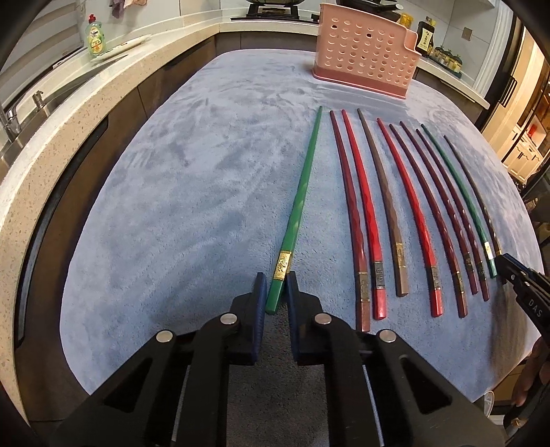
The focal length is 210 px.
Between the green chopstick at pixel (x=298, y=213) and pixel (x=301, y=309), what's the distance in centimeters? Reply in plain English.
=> Best guess: 7.8 cm.
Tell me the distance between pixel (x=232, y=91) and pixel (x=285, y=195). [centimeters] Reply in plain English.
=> Around 20.0 cm, point to point.
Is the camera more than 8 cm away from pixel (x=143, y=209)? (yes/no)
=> yes
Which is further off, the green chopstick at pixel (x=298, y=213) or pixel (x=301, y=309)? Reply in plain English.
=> The green chopstick at pixel (x=298, y=213) is further.
